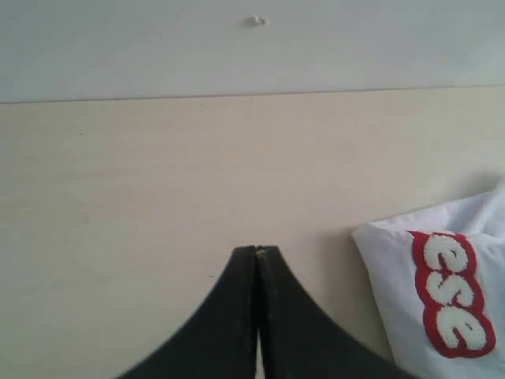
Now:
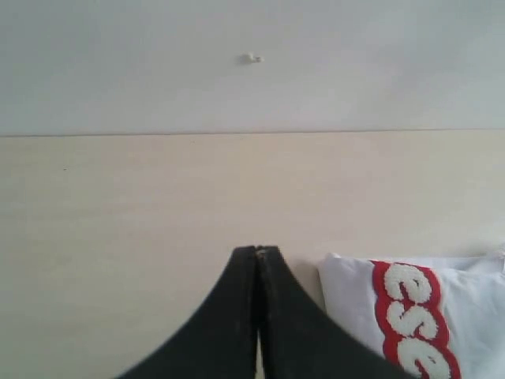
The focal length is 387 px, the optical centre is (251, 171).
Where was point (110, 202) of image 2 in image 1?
[125, 165]
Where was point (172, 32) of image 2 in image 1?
out of view
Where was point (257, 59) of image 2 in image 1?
[262, 22]
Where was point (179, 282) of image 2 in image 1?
[192, 238]
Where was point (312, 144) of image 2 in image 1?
[319, 104]
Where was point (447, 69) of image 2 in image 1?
[457, 25]
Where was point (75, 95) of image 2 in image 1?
[86, 62]
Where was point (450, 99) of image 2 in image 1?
[461, 55]
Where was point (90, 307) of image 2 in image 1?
[113, 260]
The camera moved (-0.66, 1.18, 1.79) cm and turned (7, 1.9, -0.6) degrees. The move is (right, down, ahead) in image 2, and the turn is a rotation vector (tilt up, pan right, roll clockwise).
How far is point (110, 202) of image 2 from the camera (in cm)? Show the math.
In image 1: (125, 165)
Lens distortion: small
With the camera's turn undone = (125, 165) rotated by (-7, -1.9, 0.6) degrees = (110, 211)
Disparity in y = 211 - 202 = 9 px, too small to triangulate
Estimated depth ≈ 41.1 cm
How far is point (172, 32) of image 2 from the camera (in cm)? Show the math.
In image 1: out of view, so can't triangulate
Estimated depth ≈ 35.3 cm
